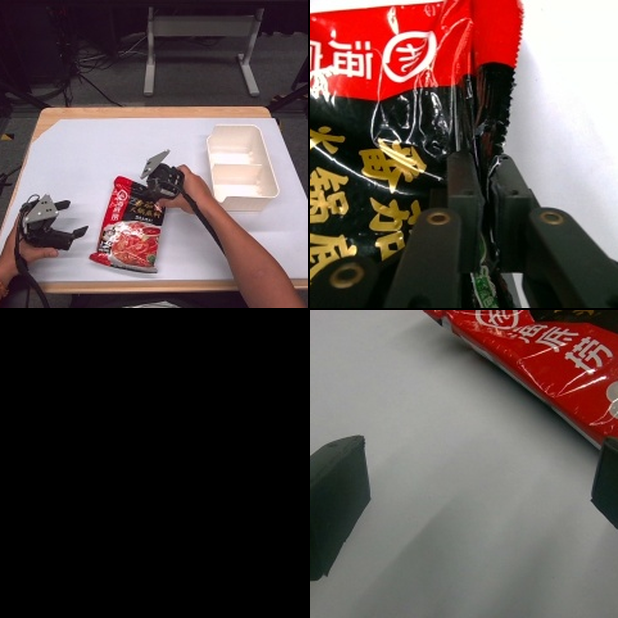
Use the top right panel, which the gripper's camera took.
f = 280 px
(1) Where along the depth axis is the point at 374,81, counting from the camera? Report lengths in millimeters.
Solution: approximately 97 millimeters
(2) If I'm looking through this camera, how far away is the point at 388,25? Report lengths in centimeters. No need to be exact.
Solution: approximately 10 centimeters
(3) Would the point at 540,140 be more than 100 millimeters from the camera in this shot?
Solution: yes
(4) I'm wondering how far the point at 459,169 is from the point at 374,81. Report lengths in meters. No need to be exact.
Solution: approximately 0.04 meters
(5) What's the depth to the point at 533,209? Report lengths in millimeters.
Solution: approximately 75 millimeters
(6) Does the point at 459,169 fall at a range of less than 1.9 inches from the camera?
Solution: no
